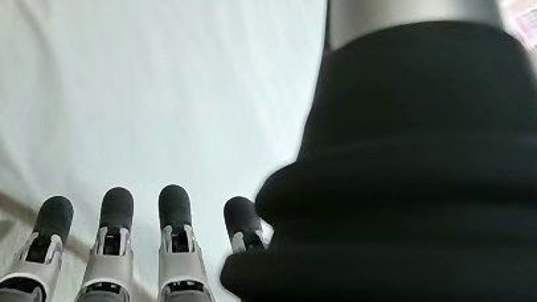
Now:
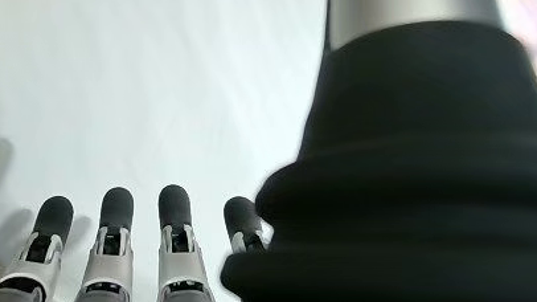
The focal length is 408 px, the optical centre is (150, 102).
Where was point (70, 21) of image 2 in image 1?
[121, 23]
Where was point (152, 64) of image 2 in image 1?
[190, 62]
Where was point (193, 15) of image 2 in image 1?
[222, 19]
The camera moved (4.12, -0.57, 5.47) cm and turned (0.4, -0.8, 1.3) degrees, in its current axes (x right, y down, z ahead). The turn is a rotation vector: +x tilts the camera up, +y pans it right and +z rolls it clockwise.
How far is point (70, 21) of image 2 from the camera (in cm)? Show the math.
Same point in image 1: (121, 23)
Lens distortion: small
With the camera's turn undone = (121, 23) rotated by (-0.4, 0.8, -1.3) degrees = (125, 27)
Parallax in x = 125 − 70 = 55 px
Pixels from centre = 125 − 150 = -25 px
Depth = (focal length × move right − pixels from centre × move ahead) / parallax = (408 × 4.12 − (-25) × 5.47) / 55 = (1680.96 − (-136.75)) / 55 = 1817.71 / 55 = 33.0 cm
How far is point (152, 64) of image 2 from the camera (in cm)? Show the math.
Same point in image 1: (190, 62)
Lens distortion: small
With the camera's turn undone = (190, 62) rotated by (-0.4, 0.8, -1.3) degrees = (195, 64)
Parallax in x = 195 − 152 = 43 px
Pixels from centre = 195 − 150 = 45 px
Depth = (focal length × move right − pixels from centre × move ahead) / parallax = (408 × 4.12 − 45 × 5.47) / 43 = (1680.96 − 246.15) / 43 = 1434.81 / 43 = 33.4 cm
